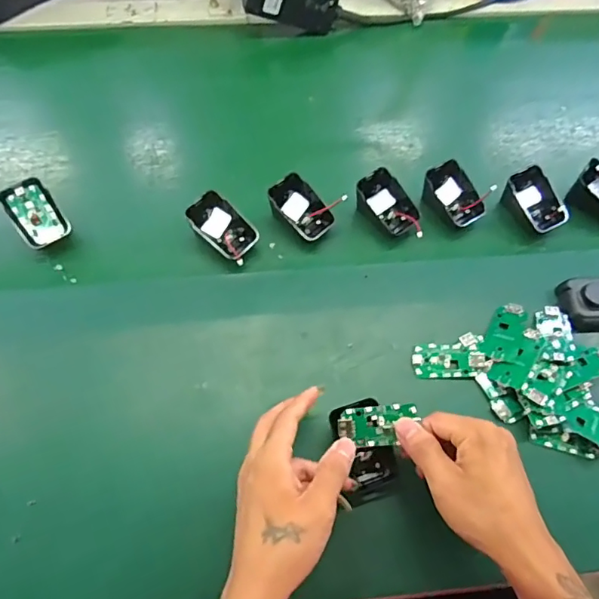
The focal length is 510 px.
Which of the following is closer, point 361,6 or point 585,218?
point 585,218

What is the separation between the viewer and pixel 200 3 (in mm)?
733

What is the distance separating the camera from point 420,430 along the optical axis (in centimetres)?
38.2

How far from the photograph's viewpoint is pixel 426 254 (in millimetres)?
536

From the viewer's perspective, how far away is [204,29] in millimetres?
742

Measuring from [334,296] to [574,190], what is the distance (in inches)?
11.48

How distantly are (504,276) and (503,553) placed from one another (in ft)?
0.95

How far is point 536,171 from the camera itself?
0.54 meters

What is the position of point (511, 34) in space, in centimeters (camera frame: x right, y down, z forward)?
(33.1, -41.0, 80.3)

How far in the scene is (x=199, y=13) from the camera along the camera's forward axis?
2.388 feet

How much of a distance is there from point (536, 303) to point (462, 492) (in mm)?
240

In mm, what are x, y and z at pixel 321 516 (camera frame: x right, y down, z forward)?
(15, 142, 328)

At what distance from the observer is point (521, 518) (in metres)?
0.33

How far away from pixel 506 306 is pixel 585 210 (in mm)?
166

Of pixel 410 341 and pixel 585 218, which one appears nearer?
pixel 410 341

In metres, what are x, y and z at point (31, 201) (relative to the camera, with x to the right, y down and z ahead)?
(-0.266, -0.096, 0.532)

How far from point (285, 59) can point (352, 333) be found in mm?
461

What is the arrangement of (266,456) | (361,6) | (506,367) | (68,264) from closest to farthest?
(266,456), (506,367), (68,264), (361,6)

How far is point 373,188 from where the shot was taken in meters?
0.53

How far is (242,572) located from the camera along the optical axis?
12.48 inches

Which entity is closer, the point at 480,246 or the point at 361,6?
the point at 480,246

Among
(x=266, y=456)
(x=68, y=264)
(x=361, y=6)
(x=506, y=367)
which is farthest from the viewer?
(x=361, y=6)

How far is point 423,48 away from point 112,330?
0.61 metres
